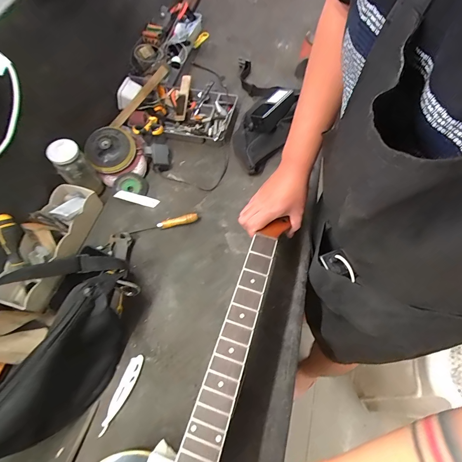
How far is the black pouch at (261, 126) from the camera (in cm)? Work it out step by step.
Edge pixels: (294, 89), (250, 175)
Actual span across the view ≈ 25.5 cm
Span in the image = sqrt((294 - 250)^2 + (175 - 89)^2) = 97 px
Focal length ≈ 290 px
Depth = focal length * actual span / span in the image = 290 * 25.5 / 97 = 76.2 cm
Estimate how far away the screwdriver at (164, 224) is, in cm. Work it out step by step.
Edge pixels: (130, 234), (199, 216)
Actual span across the view ≈ 16.3 cm
Span in the image = sqrt((199 - 130)^2 + (234 - 216)^2) = 71 px
Depth = focal length * actual span / span in the image = 290 * 16.3 / 71 = 66.6 cm
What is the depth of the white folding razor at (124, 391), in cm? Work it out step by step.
Edge pixels: (141, 354), (101, 437)
Actual span across the view ≈ 16.4 cm
Span in the image = sqrt((141 - 101)^2 + (437 - 354)^2) = 92 px
Depth = focal length * actual span / span in the image = 290 * 16.4 / 92 = 51.7 cm
